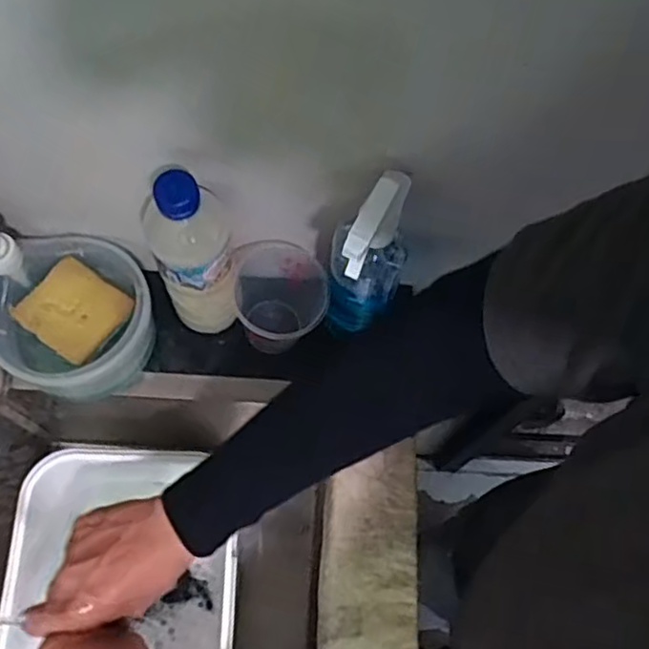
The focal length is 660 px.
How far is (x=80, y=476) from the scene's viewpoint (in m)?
0.69

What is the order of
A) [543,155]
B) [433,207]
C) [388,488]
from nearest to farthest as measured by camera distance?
[543,155] → [433,207] → [388,488]

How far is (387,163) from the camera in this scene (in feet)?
1.66

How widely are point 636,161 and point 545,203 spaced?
0.07m

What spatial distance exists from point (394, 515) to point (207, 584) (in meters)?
0.22

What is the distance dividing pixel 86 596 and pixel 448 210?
40.9 centimetres

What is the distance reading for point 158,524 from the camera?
1.637 feet

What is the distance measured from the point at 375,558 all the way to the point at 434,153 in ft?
1.16

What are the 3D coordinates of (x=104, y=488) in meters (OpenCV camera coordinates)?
(-0.233, 0.173, 0.696)

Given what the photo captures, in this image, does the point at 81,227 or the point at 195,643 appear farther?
the point at 195,643

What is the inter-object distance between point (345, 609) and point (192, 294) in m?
0.30

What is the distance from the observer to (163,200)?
1.517 ft

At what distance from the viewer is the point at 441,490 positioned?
58.75 inches

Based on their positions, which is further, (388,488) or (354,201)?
(388,488)

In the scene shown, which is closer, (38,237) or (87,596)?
(87,596)

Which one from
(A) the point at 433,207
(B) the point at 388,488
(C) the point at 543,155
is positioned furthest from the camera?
(B) the point at 388,488

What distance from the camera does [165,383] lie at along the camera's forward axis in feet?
2.08

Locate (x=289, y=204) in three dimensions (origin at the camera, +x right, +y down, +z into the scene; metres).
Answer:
(-0.030, -0.102, 0.558)

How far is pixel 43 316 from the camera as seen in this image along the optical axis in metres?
0.58

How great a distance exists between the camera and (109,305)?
1.955 feet

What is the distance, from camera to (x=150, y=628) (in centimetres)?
66.1

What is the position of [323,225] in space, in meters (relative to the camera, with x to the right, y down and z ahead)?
(-0.001, -0.087, 0.582)

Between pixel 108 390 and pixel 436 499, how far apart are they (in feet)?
3.45
